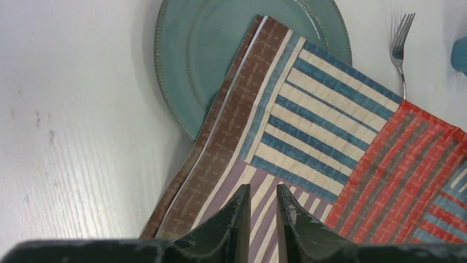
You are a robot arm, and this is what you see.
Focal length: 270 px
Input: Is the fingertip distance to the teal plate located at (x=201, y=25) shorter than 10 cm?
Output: No
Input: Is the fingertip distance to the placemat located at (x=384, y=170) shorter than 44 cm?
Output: Yes
